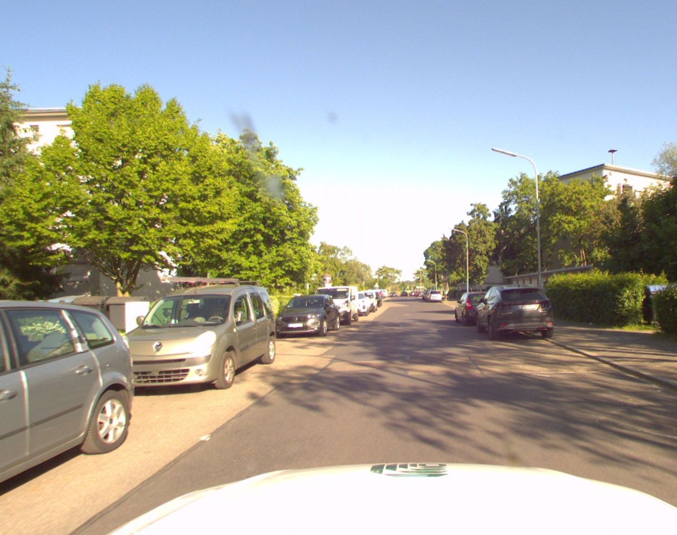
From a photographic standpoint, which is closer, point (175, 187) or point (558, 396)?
point (558, 396)

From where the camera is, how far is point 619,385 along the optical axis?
683cm

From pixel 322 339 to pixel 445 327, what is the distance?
6.08 meters

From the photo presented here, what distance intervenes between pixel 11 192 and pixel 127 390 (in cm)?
1910

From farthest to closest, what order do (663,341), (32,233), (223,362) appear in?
(32,233), (663,341), (223,362)

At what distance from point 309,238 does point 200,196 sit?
979 cm

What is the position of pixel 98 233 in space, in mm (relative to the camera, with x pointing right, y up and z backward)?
(-9734, 1326, -21047)

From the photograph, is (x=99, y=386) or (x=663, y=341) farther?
(x=663, y=341)

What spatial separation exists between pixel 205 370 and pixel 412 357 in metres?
5.00

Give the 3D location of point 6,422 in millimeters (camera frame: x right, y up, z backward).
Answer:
(-2479, -1168, -3884)

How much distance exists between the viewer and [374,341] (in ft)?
49.4

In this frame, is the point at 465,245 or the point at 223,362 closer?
the point at 223,362

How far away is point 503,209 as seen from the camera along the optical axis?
60902 mm

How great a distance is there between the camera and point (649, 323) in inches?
581

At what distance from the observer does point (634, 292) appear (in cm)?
1432

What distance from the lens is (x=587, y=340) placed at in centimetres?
1235

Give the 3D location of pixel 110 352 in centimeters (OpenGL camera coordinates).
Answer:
(-236, -90, -529)

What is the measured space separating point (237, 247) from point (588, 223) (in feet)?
114

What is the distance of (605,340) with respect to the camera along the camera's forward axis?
1199 cm

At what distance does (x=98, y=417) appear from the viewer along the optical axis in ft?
16.1

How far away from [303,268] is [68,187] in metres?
12.8

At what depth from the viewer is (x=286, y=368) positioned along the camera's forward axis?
10.3 m

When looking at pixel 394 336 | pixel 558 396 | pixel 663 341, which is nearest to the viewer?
pixel 558 396
